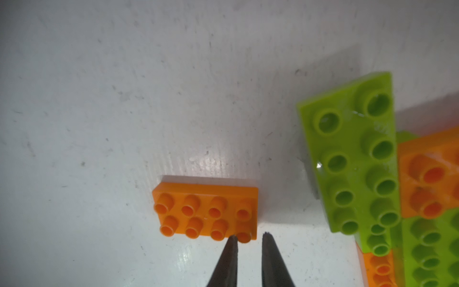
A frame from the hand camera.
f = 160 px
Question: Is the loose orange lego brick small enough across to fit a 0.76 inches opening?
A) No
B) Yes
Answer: A

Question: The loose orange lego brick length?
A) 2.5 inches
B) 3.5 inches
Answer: A

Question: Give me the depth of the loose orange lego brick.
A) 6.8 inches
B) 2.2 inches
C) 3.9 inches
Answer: C

